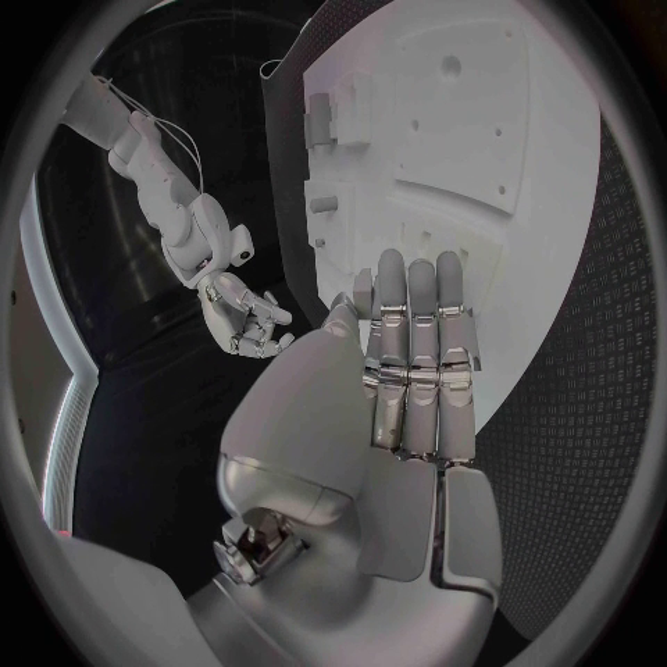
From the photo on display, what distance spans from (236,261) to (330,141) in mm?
209

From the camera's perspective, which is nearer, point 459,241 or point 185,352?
point 459,241

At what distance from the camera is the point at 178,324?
3.741 ft

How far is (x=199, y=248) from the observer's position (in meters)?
0.225

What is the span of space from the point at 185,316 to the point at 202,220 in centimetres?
133.3

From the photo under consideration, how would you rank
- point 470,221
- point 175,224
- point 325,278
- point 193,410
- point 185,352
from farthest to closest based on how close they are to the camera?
point 185,352
point 193,410
point 325,278
point 175,224
point 470,221

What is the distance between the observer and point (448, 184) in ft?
0.359

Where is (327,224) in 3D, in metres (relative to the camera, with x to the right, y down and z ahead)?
(-0.013, -0.138, 0.276)

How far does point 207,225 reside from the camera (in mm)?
212

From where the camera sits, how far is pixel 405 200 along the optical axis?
155mm

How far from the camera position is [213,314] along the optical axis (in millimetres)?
262

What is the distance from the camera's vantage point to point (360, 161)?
18.7cm

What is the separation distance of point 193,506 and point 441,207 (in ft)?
3.283

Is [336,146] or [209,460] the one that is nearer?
[336,146]

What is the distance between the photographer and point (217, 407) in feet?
2.671

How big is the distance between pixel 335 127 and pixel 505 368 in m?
0.278

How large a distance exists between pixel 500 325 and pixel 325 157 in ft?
0.930

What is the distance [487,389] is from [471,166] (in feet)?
0.477

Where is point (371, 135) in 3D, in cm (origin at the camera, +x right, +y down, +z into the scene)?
(3.8, -17.1, 15.8)

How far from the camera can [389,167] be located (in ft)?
0.514

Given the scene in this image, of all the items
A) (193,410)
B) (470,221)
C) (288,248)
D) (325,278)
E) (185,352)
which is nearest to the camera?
(470,221)

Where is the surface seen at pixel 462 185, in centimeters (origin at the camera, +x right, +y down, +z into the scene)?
(8.9, -8.5, 10.0)

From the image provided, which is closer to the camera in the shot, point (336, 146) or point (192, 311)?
point (336, 146)
